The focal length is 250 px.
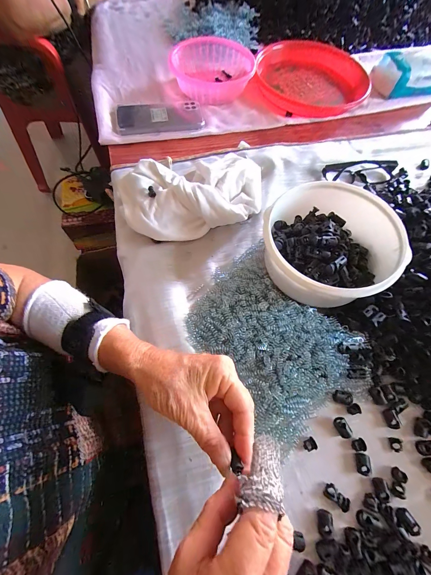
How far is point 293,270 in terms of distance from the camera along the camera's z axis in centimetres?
27.5

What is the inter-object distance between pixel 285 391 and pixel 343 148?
1.584 ft

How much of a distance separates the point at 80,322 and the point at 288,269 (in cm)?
22.8

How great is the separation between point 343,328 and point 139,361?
0.243 metres

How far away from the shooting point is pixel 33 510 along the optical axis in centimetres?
20.1

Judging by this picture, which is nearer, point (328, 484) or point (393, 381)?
point (328, 484)

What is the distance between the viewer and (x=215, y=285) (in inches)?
13.79

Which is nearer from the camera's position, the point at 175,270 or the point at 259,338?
the point at 259,338

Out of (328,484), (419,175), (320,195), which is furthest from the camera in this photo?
(419,175)

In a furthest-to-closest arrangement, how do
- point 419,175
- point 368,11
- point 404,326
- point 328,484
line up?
point 368,11, point 419,175, point 404,326, point 328,484

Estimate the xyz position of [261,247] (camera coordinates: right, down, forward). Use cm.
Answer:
(7.1, -6.2, 38.3)

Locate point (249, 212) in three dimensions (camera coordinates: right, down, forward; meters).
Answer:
(0.053, -0.116, 0.383)

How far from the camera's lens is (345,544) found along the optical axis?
241 mm

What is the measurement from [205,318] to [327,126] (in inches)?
20.64

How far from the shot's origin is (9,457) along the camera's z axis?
0.200 m

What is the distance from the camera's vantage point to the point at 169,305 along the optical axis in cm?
32.2

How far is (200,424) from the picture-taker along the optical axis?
20.1cm

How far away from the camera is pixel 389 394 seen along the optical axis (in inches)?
11.66

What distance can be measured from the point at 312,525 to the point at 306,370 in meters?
0.147

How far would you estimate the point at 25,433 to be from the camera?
22.2 centimetres

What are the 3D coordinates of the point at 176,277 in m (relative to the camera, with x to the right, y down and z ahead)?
(-0.056, -0.014, 0.355)

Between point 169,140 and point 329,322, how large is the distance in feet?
1.525

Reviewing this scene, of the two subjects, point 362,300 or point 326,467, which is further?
point 362,300
